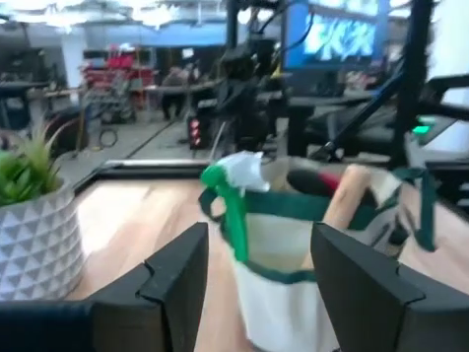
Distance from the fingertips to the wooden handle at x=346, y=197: 15cm.
